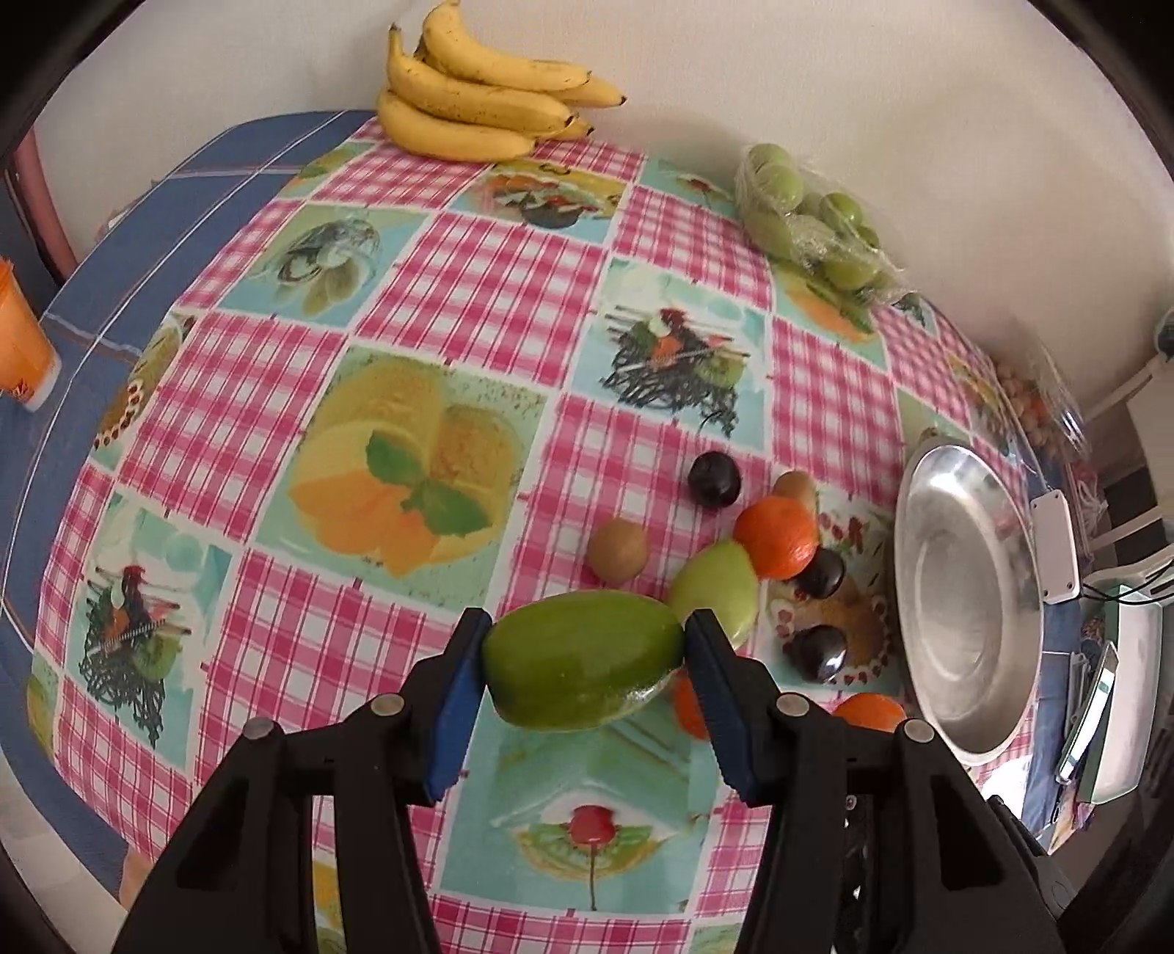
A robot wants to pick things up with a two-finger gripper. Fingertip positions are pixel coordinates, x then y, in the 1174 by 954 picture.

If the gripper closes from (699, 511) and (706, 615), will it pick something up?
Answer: No

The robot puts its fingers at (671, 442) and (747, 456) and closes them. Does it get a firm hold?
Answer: No

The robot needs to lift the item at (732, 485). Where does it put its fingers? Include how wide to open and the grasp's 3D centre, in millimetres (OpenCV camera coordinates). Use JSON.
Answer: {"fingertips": [[677, 448], [740, 523]], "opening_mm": 50, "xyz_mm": [62, -10, 221]}

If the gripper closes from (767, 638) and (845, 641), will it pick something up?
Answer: Yes

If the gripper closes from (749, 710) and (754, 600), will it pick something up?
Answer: No

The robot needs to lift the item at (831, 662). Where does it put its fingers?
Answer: [[806, 608], [809, 704]]

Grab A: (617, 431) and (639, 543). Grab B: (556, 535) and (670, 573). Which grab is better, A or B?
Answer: B

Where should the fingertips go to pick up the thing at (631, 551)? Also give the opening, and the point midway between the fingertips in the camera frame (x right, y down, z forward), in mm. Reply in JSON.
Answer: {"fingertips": [[577, 514], [651, 596]], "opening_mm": 49, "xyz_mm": [13, 22, 198]}

